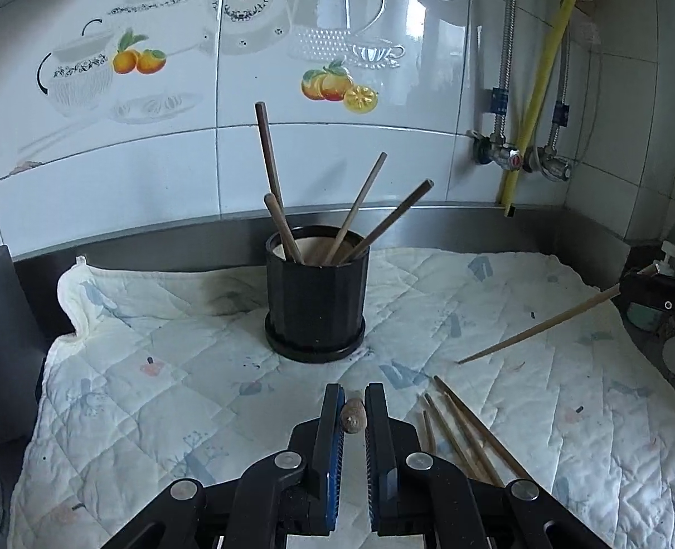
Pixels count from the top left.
Question: Find the distance between the quilted cloth at (145, 418) and the camera.
A: 0.261 meters B: 0.374 meters C: 0.183 meters
Answer: A

Question: Tell me the distance from the viewpoint to the black cup at (316, 301).
A: 0.108 meters B: 0.224 meters C: 0.155 meters D: 0.322 meters
Answer: D

Question: Give me the range from the camera to the surface at (151, 432).
A: 0.177 meters B: 0.126 meters C: 0.090 meters D: 0.249 meters
Answer: D

Question: So how far away from us is the surface at (342, 44) in this picture?
A: 0.181 meters B: 0.092 meters C: 0.355 meters D: 0.047 meters
Answer: C

Question: what depth is the surface at (357, 190) at
A: 0.459 meters B: 0.316 meters
Answer: A

Question: Say which is more distant from the camera: the surface at (266, 72) or the surface at (601, 327).
A: the surface at (266, 72) B: the surface at (601, 327)
Answer: B

Question: The surface at (417, 316) is how far from the camera?
A: 0.646 meters B: 0.976 meters C: 0.428 meters
Answer: C

Question: Please report the distance between the lens and the surface at (588, 345).
A: 0.553 meters B: 0.373 meters
Answer: B

